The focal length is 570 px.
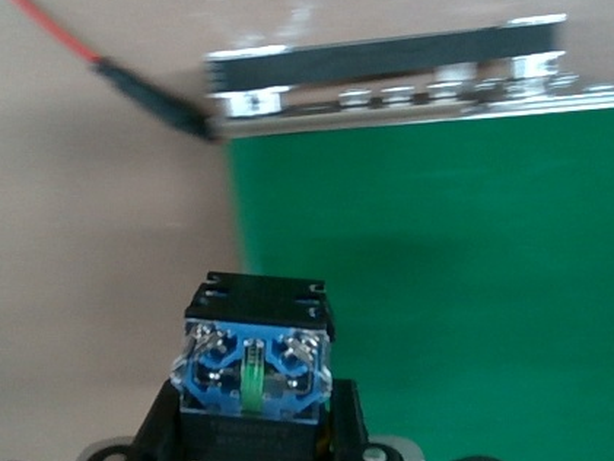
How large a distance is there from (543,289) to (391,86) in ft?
0.282

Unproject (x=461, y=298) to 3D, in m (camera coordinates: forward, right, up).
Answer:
(0.197, 0.053, -0.023)

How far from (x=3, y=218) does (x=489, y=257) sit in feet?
0.713

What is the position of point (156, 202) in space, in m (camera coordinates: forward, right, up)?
(0.260, -0.069, 0.013)

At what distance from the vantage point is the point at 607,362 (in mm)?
204

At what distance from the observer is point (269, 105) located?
17.9cm

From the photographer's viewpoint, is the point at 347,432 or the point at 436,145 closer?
the point at 347,432

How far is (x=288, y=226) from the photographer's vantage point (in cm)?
19.0

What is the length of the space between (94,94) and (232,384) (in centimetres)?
16.5

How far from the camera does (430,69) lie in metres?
0.187

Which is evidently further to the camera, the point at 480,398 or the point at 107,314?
the point at 107,314

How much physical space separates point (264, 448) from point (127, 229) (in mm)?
164

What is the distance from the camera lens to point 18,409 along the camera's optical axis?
0.995ft

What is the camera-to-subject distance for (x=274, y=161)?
18.1cm

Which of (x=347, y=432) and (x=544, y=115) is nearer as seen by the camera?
(x=347, y=432)

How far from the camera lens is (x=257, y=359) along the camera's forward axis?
0.128m

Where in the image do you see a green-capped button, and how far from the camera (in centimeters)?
(254,374), 12.7 centimeters

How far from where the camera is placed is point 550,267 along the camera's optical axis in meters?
0.191
